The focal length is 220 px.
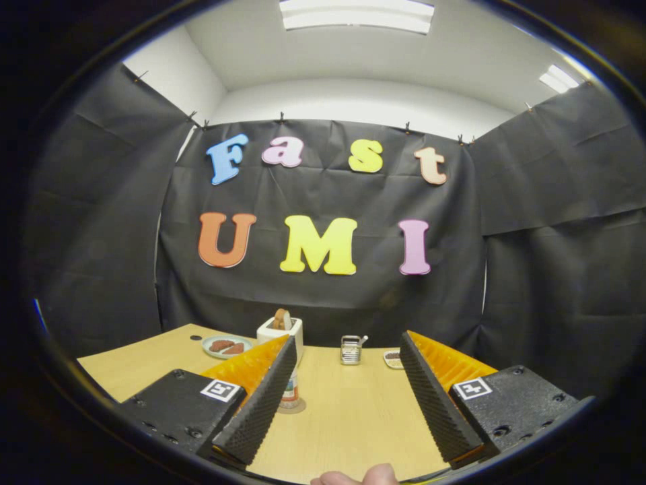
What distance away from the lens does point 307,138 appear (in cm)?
119.9

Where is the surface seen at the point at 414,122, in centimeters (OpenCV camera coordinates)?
(60.9, -98.6, 124.0)

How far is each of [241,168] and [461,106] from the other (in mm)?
1866

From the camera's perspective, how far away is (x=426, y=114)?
1.259 meters

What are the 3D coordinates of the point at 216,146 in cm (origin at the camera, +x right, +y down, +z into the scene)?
(-73.8, -74.1, 123.5)

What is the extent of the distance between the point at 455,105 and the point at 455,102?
0.075 m

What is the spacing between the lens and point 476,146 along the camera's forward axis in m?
1.049

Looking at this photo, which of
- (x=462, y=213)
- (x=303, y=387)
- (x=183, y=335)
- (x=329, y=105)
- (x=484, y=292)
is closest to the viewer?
(x=303, y=387)

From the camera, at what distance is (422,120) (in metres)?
1.243

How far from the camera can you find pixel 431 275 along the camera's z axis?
0.960 meters

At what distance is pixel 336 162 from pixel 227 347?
1142mm

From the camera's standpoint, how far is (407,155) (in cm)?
112.9

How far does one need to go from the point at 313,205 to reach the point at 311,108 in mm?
926

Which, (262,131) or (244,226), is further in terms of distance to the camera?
(262,131)

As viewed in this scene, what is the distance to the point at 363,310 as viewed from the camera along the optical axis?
933 millimetres

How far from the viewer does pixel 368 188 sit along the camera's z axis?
3.589 feet

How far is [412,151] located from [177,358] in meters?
1.619

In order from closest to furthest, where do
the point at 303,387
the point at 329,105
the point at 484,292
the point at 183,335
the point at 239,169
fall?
the point at 303,387, the point at 183,335, the point at 484,292, the point at 239,169, the point at 329,105

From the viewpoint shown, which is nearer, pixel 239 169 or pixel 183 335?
pixel 183 335

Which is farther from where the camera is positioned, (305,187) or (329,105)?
(329,105)

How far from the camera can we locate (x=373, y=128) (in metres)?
1.205

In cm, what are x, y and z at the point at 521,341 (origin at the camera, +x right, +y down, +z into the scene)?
(86.4, 50.1, 57.3)

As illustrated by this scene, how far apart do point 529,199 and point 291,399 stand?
1.285 m
